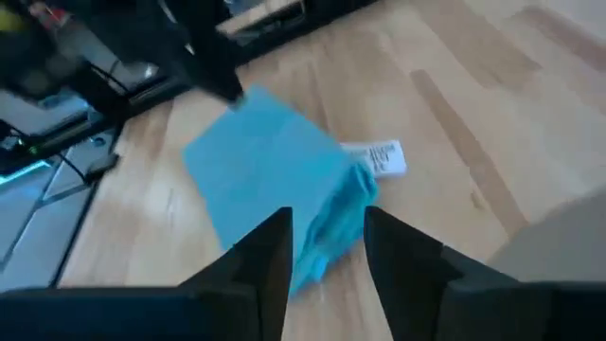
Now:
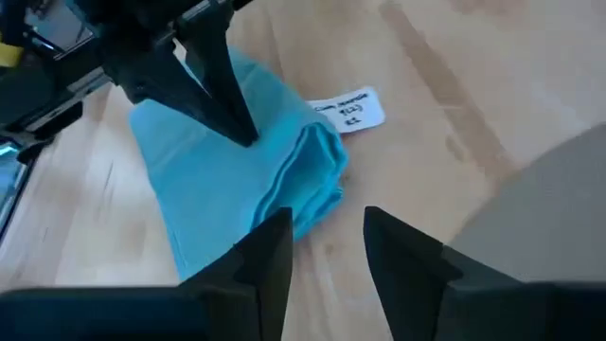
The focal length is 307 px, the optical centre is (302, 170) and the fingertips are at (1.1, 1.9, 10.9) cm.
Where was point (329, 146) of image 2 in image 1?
[364, 182]
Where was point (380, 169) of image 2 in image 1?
[407, 211]
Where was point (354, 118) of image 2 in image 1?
[382, 166]
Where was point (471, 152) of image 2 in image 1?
[490, 206]
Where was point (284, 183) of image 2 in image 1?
[330, 212]
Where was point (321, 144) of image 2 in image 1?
[359, 180]
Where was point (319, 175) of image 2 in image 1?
[357, 206]
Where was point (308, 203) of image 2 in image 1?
[348, 227]
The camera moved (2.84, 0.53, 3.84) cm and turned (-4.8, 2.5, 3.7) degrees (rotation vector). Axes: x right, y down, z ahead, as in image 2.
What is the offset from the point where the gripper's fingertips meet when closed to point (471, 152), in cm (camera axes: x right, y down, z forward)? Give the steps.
Match in image 1: (490, 206)
Lens distortion: small, but the point shifts too little to triangulate reliably
Estimated depth ~ 15.9 cm
Right of the camera = (x - centre x) * depth / focal length = (471 - 302) * 15.9 / 307 = 8.8 cm
Down from the camera = (y - centre y) * depth / focal length = (152 - 170) * 15.9 / 307 = -0.9 cm
From the fingertips = (right, down, depth) - fingertips = (8.8, -0.9, 15.9) - (1.1, 1.9, 10.9) = (7.7, -2.8, 5.0) cm
Would the fingertips close on that exact spot? no
